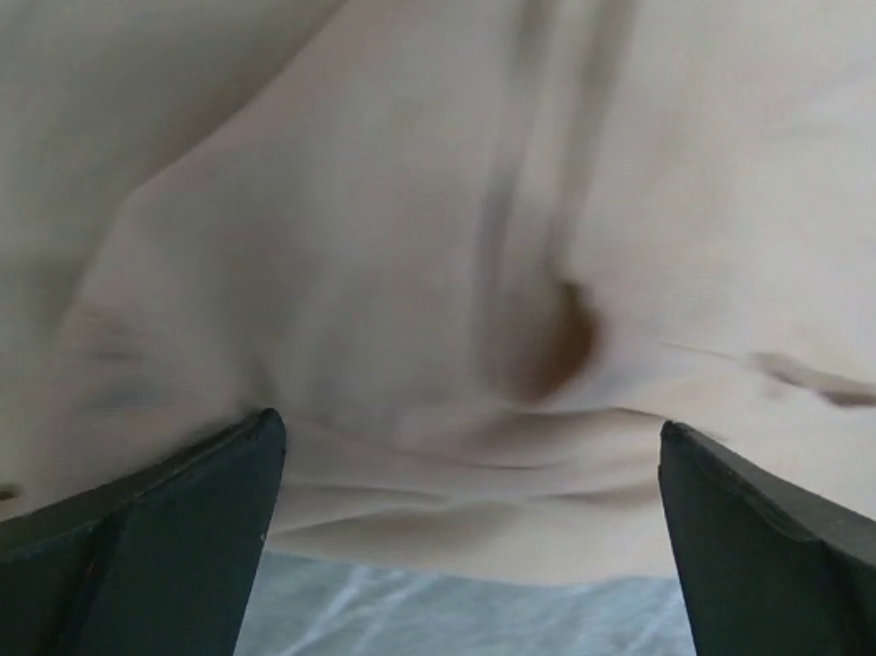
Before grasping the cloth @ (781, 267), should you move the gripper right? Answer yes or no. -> yes
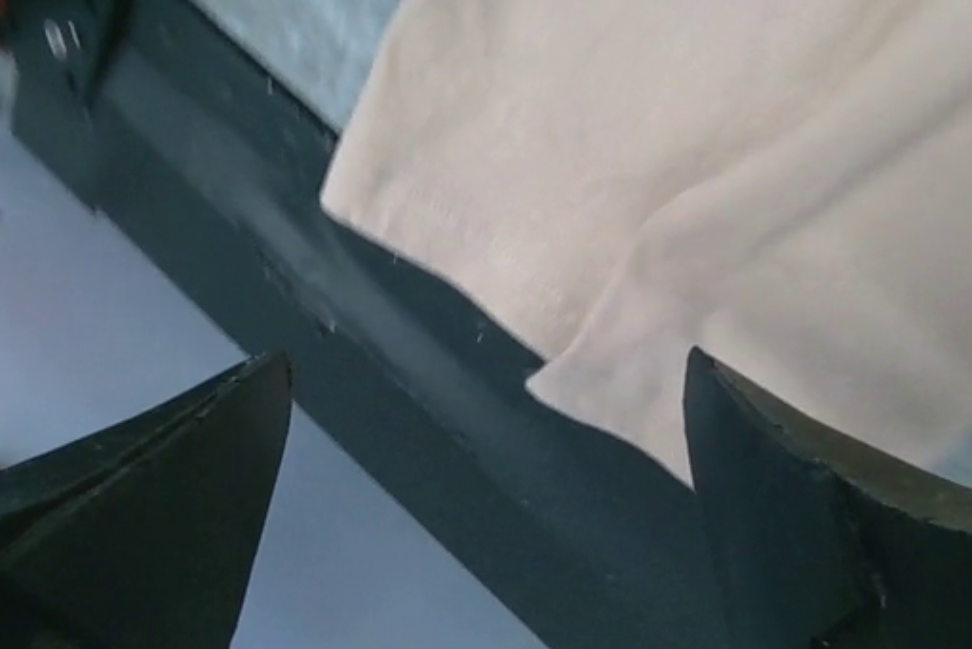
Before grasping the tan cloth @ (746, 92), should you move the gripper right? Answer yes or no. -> yes
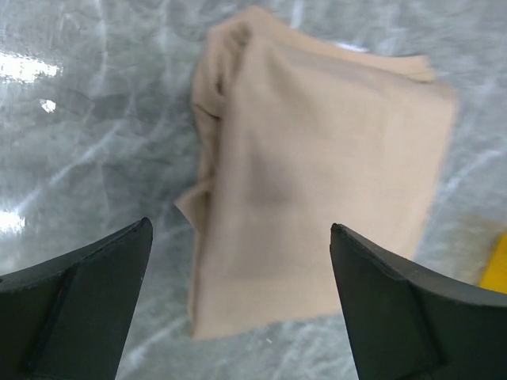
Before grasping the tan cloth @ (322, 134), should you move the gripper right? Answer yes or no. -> yes
